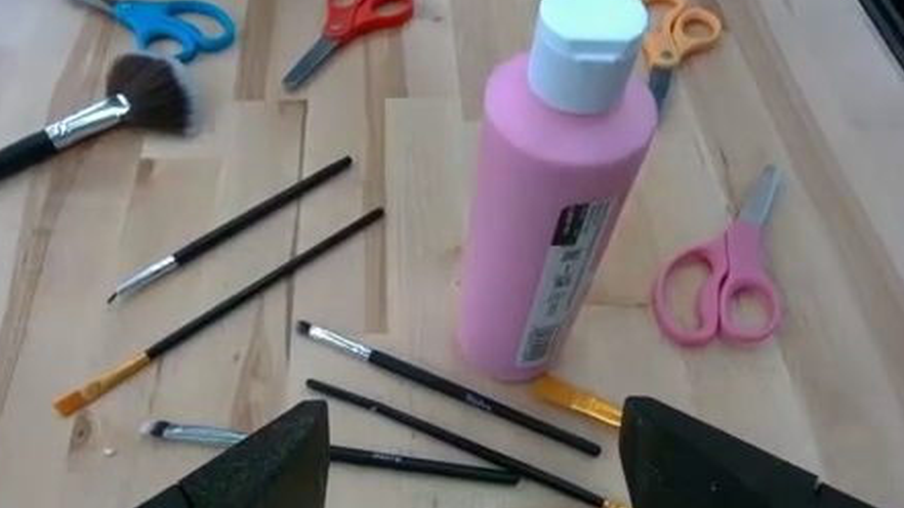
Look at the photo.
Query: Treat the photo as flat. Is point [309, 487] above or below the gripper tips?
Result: Below.
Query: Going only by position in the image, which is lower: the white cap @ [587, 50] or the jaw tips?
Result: The jaw tips.
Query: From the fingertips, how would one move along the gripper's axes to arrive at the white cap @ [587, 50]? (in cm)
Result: Right: 3.1 cm, up: 6.0 cm, forward: 7.6 cm.
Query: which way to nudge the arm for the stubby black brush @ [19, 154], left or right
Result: Left.
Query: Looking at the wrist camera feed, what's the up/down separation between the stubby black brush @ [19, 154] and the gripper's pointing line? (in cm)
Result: Up: 1.4 cm.
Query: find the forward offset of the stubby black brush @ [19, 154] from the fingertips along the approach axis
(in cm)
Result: 25.5 cm.
